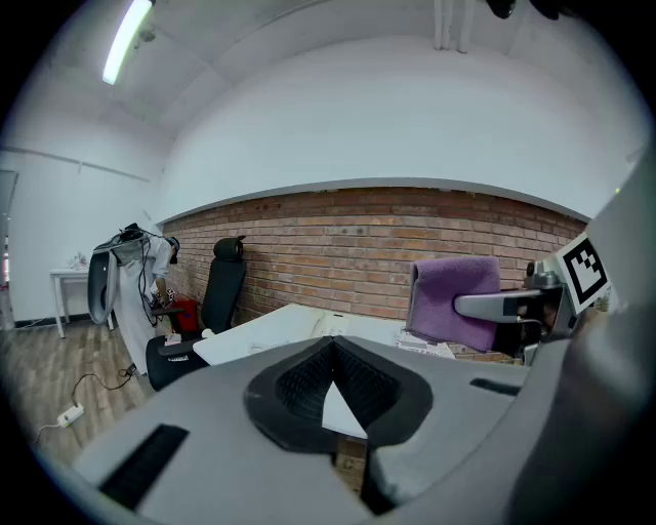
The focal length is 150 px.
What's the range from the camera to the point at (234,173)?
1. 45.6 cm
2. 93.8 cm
2
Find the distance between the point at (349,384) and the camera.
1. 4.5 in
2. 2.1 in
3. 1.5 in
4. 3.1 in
4
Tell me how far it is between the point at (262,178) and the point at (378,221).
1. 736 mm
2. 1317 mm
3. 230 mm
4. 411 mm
1
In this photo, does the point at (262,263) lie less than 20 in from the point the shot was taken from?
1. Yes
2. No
2
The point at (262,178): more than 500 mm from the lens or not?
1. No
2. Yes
2
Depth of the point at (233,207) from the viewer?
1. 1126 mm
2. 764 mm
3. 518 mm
1
